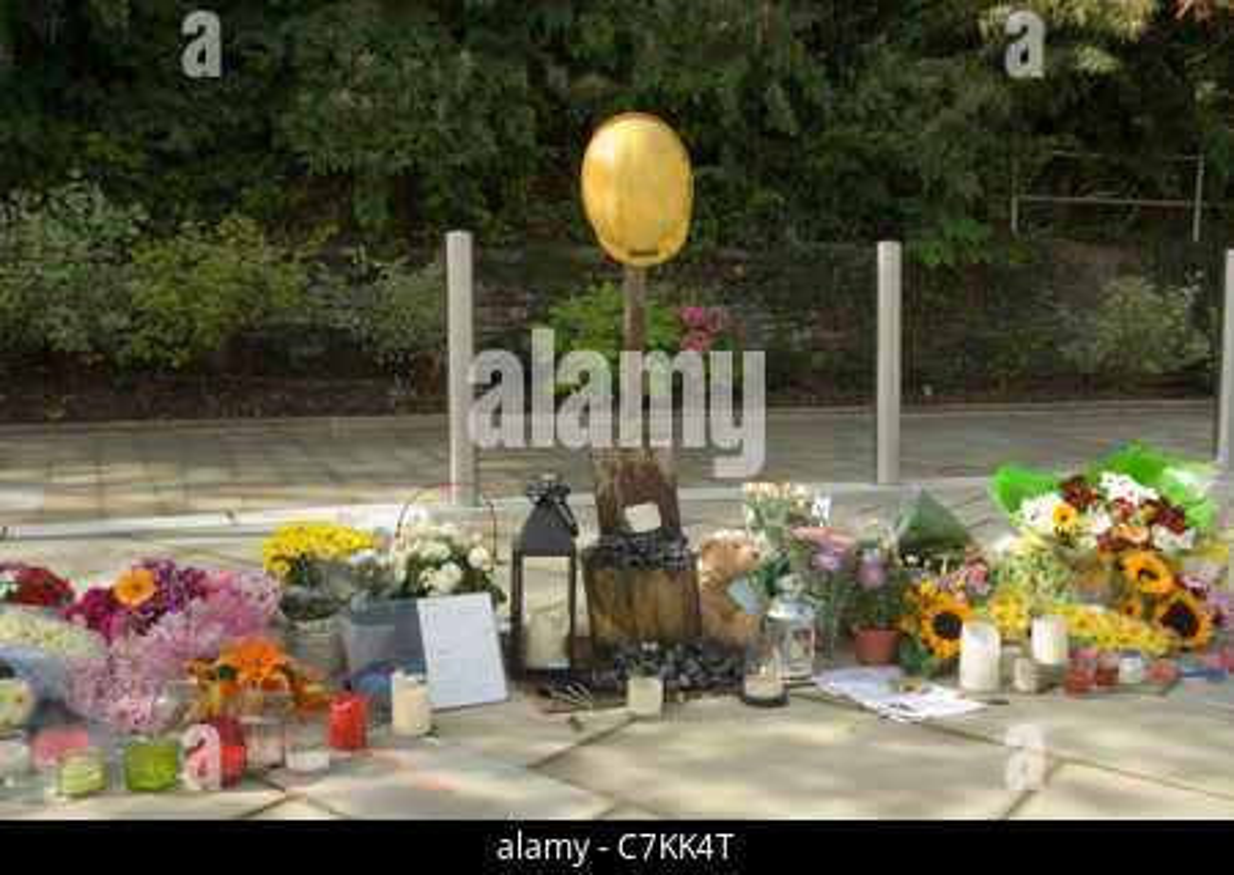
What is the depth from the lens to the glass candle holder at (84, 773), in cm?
224.6
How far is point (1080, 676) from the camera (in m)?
2.887
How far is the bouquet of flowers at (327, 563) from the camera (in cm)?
309.6
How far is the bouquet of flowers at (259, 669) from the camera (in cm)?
263.9
